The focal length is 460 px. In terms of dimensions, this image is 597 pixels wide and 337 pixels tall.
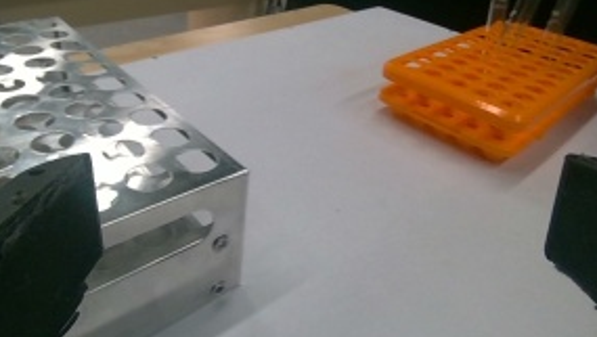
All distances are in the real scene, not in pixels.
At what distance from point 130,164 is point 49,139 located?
0.144 ft

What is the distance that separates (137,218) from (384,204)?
0.184m

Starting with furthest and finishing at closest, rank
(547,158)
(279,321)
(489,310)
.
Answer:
1. (547,158)
2. (489,310)
3. (279,321)

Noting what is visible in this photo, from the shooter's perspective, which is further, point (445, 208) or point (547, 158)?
point (547, 158)

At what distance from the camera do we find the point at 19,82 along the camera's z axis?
0.796ft

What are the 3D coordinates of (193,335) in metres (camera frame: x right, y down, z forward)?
(-0.049, 0.078, 0.210)

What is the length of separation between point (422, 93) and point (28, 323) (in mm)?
345

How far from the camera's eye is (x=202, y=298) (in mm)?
220

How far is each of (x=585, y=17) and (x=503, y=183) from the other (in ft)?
2.929

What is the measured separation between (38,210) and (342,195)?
25.4cm

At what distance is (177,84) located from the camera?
0.423 meters

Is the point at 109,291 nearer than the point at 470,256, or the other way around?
the point at 109,291

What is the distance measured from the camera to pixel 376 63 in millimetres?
518

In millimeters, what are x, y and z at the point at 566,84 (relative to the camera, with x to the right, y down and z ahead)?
(224, -70, 390)

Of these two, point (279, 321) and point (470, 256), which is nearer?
point (279, 321)

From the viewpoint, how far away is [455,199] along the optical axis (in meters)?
0.322

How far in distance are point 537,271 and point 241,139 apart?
21.8 cm

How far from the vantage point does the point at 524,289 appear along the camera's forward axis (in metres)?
0.260

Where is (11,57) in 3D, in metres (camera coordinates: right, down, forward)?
(-0.177, -0.068, 0.268)

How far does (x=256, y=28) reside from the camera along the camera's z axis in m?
0.646

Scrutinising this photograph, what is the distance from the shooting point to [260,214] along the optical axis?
286 mm

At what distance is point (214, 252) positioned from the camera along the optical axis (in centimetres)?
21.0

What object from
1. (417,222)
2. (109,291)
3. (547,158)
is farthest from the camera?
(547,158)
